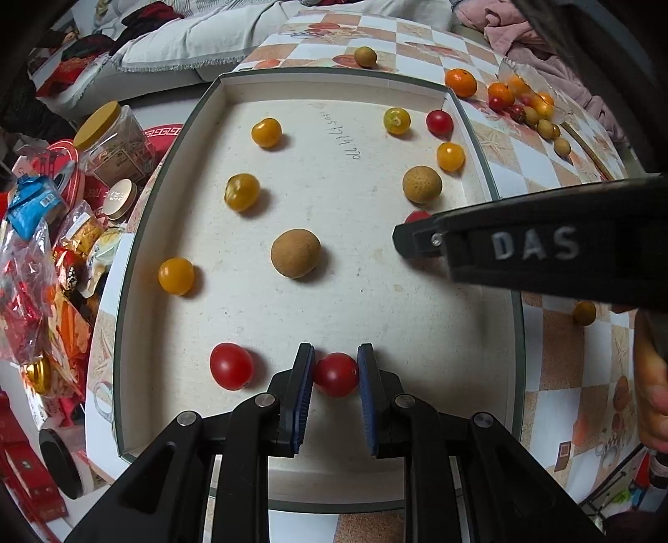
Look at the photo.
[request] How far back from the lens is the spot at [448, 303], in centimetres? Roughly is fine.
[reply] 14 centimetres
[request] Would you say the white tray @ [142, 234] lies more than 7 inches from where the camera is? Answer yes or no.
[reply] No
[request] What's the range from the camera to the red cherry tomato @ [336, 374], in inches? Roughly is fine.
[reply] 4 inches
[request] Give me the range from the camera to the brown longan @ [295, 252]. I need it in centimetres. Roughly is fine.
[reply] 12 centimetres
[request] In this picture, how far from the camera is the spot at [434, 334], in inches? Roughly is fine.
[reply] 5 inches
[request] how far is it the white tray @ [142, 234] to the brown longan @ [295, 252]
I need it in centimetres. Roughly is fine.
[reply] 9 centimetres
